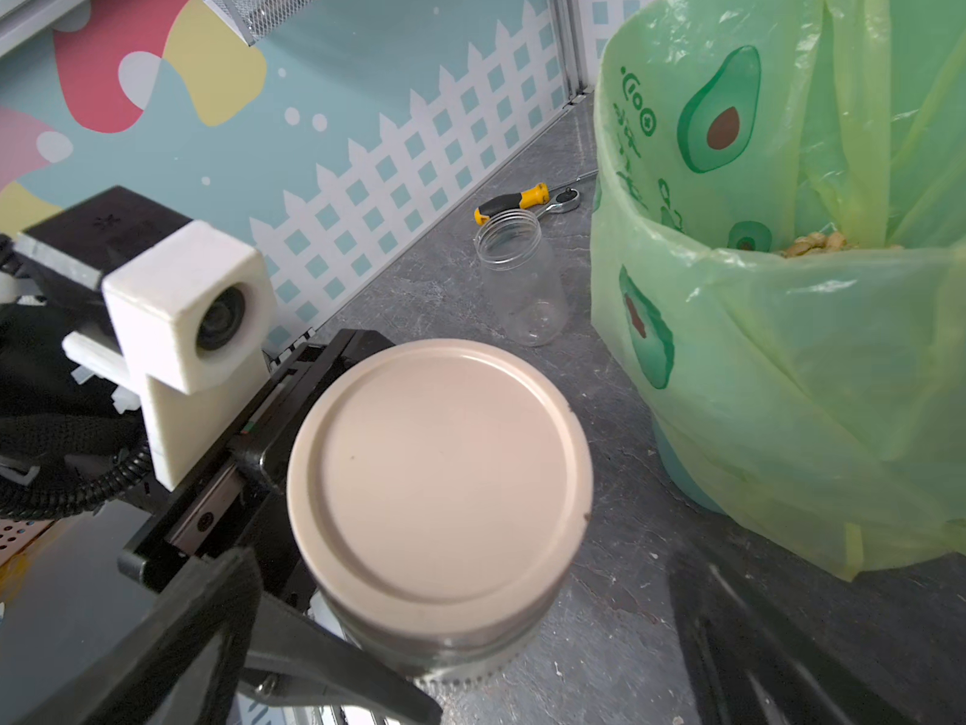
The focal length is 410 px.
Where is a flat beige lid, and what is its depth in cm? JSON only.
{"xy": [437, 476], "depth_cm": 11.1}
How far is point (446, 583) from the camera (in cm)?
9.5
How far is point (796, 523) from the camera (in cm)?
20.9
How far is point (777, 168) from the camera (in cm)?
25.6
